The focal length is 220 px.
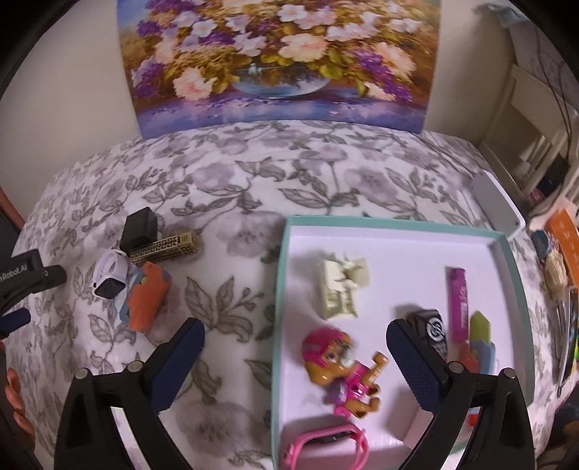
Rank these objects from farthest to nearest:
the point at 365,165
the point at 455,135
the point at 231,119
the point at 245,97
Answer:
the point at 455,135
the point at 231,119
the point at 245,97
the point at 365,165

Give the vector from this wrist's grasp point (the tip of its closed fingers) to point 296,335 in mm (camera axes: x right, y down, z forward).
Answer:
(2, 29, 44)

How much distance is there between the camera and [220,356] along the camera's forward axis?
0.166 m

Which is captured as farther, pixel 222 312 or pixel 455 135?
pixel 455 135

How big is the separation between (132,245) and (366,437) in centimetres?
28.8

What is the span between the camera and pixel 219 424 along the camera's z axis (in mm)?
136

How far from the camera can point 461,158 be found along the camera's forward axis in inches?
12.27

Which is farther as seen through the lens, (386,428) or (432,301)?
(432,301)

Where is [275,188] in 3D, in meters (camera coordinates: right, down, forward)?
(-0.022, -0.078, 0.254)

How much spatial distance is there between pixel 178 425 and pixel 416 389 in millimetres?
188

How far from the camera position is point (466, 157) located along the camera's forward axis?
31.9cm

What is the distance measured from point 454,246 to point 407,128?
10.26 inches

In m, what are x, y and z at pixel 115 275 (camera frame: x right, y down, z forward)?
(-0.183, 0.022, 0.175)

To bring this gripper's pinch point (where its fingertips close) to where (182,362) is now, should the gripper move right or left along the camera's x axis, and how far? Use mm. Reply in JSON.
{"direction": "left", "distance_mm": 48}

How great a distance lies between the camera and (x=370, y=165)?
10.92 inches

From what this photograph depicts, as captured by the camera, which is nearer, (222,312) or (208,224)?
(222,312)

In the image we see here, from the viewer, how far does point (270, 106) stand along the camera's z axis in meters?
0.324

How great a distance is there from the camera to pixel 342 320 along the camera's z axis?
178 millimetres

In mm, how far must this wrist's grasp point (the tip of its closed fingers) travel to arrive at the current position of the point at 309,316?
55

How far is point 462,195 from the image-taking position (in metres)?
0.259

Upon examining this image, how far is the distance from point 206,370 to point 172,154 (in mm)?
329

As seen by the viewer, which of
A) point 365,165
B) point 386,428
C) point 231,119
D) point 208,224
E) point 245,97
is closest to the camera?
point 386,428

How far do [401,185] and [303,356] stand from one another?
9.61 inches

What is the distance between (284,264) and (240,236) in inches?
2.67

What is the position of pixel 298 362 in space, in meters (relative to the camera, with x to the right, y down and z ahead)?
(0.004, 0.086, 0.162)

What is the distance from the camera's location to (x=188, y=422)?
0.440 feet

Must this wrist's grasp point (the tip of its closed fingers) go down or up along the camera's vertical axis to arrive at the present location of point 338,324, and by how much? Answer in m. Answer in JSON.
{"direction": "down", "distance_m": 0.022}
